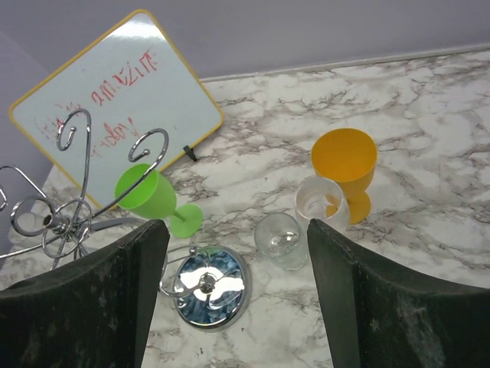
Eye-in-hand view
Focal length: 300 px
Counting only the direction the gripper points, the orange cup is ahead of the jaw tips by 23cm.
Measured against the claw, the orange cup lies right.
